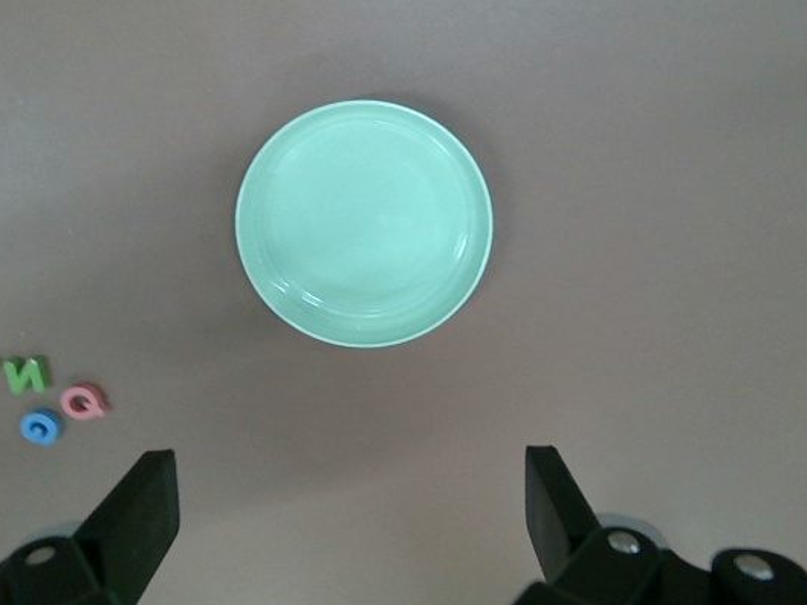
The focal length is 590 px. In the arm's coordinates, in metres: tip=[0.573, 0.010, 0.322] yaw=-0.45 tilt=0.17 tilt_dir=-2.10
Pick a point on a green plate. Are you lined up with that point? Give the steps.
Green plate: at (364, 207)
Spot straight below the gripper: (377, 206)
Error right in the picture ~ -0.010 m
Error up in the picture ~ 0.000 m
Picture right, in the arm's axes = (cos(yaw), sin(yaw)) = (cos(-0.45), sin(-0.45)) = (0.900, -0.435)
Picture up, in the arm's axes = (-sin(yaw), cos(yaw)) = (0.435, 0.900)
Move = error right * picture right + error up * picture up = -0.010 * (0.900, -0.435) + 0.000 * (0.435, 0.900) = (-0.009, 0.004) m
Target = tip + move = (0.573, 0.010) + (-0.009, 0.004) = (0.564, 0.014) m
Length of the move = sqrt((-0.009)**2 + 0.004**2) = 0.010 m
Lined up (within 0.02 m)? 0.010 < 0.02, so yes
